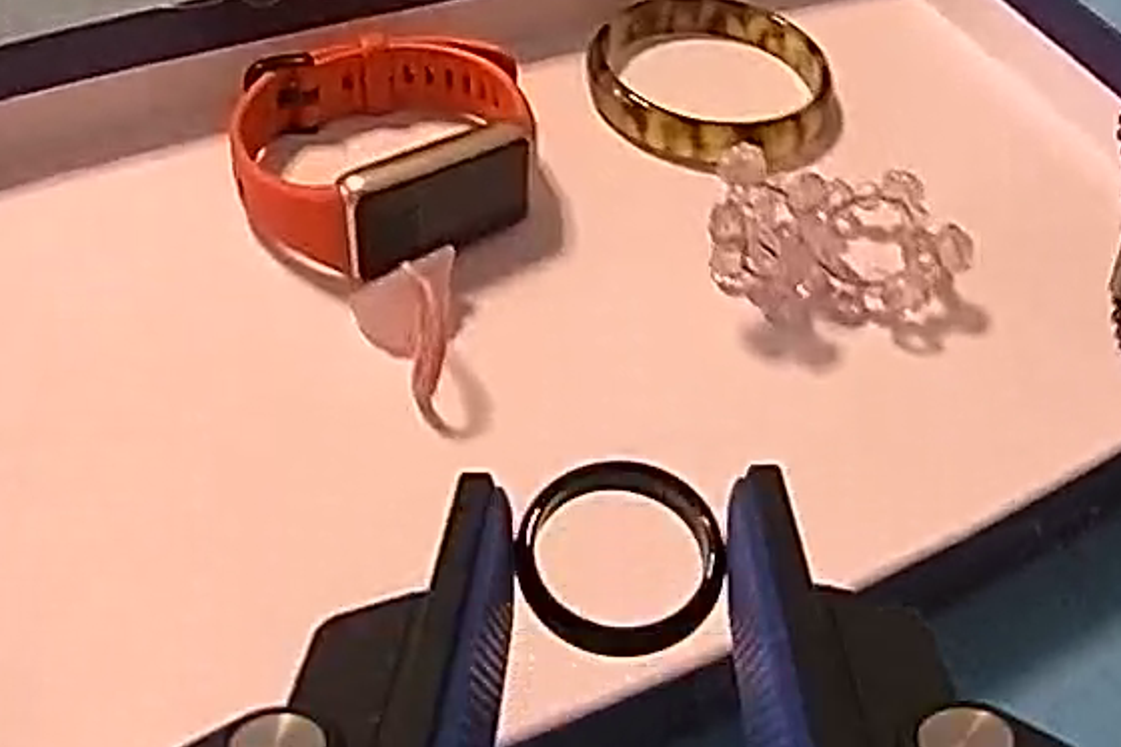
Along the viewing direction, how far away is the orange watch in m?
approx. 0.242 metres
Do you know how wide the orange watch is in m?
approx. 0.061 metres
